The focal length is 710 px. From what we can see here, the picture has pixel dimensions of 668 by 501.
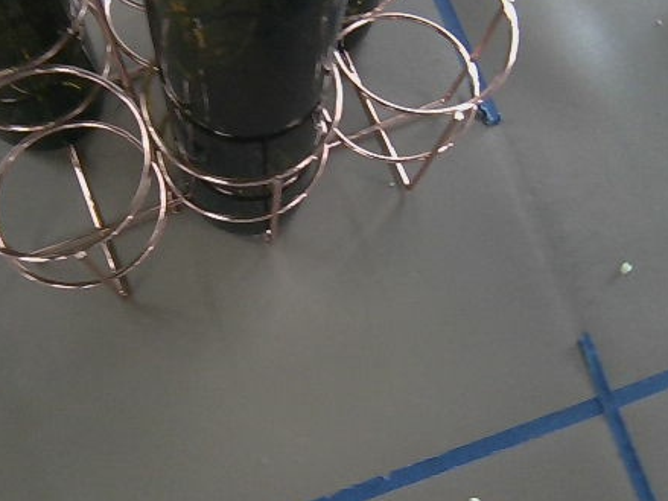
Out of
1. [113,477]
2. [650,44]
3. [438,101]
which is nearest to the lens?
[113,477]

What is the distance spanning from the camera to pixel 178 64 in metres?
0.25

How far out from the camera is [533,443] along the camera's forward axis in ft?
1.32

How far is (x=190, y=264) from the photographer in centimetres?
40.1

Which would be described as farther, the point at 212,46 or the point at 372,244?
the point at 372,244

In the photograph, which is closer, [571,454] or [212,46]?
[212,46]

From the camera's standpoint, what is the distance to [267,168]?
0.32m

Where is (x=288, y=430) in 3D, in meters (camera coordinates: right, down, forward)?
(-0.025, 0.098, 0.386)

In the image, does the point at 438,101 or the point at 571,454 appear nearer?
the point at 571,454

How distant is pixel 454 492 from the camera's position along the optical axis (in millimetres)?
389

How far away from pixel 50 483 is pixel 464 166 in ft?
0.97

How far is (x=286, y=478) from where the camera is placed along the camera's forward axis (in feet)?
1.25

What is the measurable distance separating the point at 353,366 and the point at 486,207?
12.5cm

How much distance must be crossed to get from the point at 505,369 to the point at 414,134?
0.489 feet

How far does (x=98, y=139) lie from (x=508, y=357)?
0.27m

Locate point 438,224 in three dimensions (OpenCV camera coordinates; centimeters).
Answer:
(6.2, -1.5, 42.5)

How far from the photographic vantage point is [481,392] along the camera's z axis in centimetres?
40.4

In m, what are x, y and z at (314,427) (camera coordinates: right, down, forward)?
(-0.011, 0.097, 0.388)

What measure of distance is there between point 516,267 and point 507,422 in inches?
3.53

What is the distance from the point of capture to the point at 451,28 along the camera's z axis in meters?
0.46

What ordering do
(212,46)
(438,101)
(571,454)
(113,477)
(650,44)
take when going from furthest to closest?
(650,44), (438,101), (571,454), (113,477), (212,46)

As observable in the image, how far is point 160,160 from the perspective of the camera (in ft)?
1.16

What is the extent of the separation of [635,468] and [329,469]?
17.1cm
